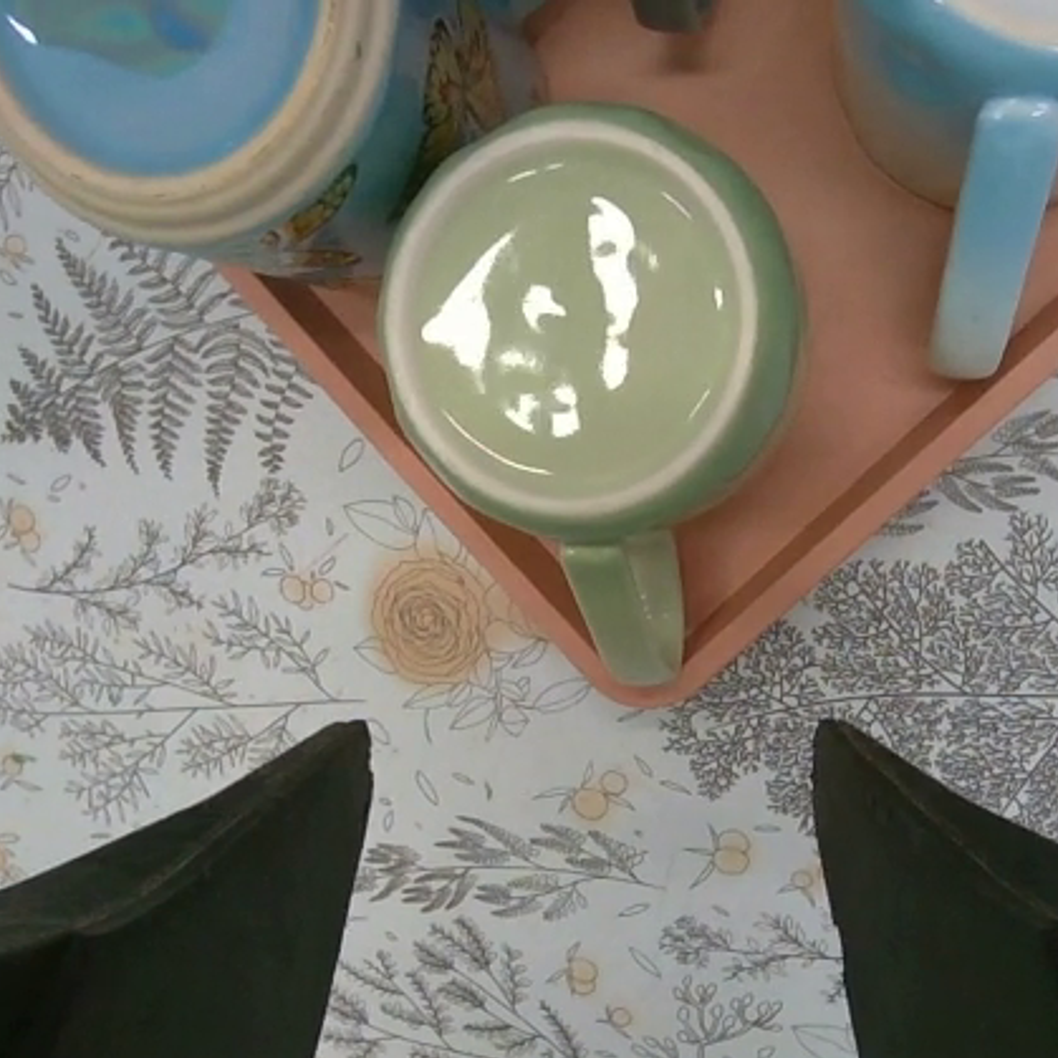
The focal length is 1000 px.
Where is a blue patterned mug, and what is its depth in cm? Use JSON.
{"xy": [170, 104], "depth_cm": 16.4}
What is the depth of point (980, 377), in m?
0.223
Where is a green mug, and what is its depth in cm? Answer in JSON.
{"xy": [589, 319], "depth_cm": 18.1}
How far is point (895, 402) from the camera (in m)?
0.259
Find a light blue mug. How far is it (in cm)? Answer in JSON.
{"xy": [1001, 104], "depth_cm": 16.8}
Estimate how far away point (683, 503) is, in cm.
19.0
